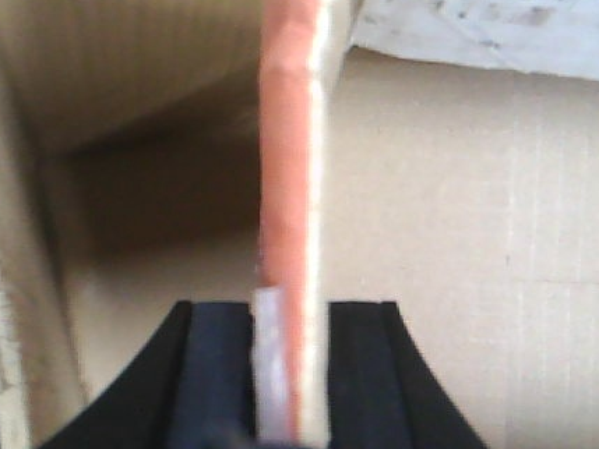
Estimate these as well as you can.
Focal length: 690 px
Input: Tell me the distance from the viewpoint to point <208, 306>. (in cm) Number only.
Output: 9.7
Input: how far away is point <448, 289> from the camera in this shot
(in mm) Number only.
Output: 248
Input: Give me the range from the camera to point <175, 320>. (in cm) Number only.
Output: 9.6
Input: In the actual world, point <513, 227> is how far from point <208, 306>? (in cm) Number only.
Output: 17.8
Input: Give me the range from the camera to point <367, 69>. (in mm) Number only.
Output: 227
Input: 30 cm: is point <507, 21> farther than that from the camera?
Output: No
